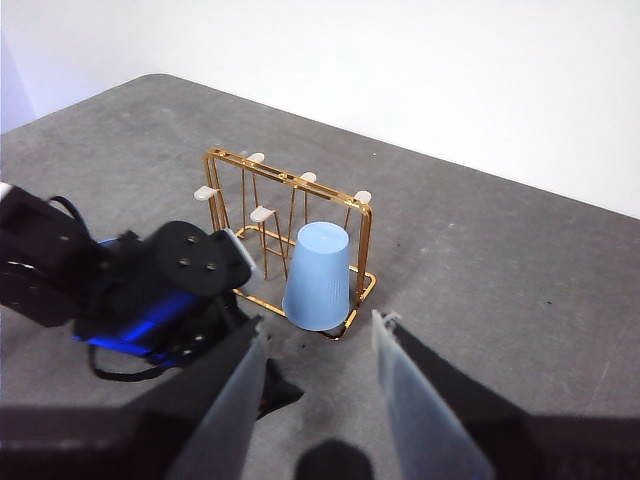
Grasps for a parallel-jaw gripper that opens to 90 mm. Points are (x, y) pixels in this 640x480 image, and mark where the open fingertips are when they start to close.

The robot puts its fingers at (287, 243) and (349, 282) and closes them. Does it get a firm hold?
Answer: Yes

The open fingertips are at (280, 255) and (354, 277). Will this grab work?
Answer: Yes

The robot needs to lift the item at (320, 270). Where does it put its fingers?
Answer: [[283, 262], [357, 267]]

